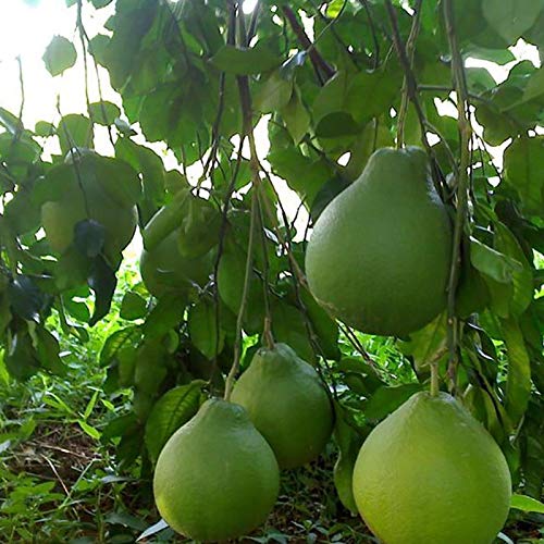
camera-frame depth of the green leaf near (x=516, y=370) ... 1.38 m
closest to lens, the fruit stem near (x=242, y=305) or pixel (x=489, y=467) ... pixel (x=489, y=467)
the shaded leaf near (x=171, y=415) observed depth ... 1.64 m
